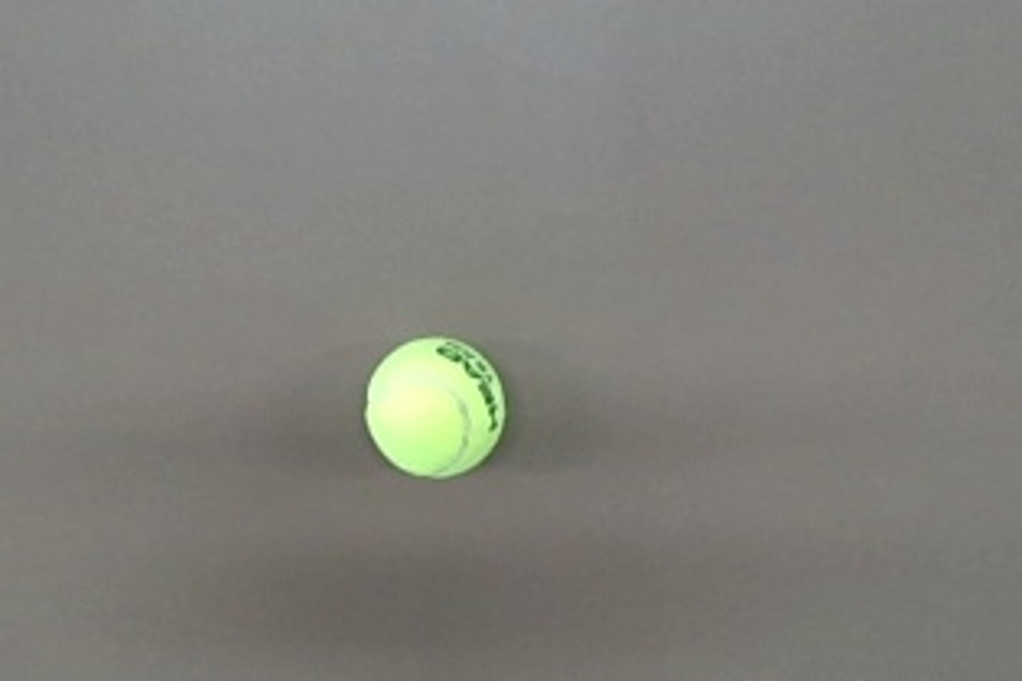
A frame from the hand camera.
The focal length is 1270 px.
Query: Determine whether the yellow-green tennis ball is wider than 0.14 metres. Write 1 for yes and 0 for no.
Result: 0
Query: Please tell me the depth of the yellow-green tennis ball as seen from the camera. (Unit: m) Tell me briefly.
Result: Close to 0.581 metres.
